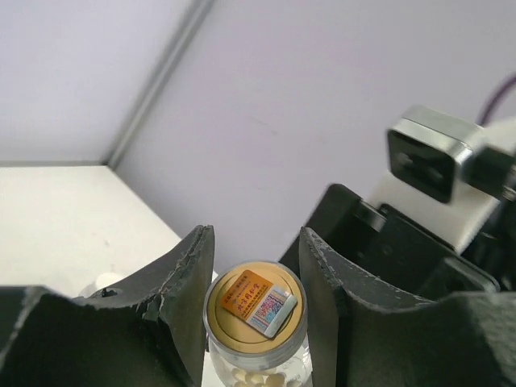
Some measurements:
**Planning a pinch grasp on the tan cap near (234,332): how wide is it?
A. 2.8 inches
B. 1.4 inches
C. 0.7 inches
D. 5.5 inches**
B

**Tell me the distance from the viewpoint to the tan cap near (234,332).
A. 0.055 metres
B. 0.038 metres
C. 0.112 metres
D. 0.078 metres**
C

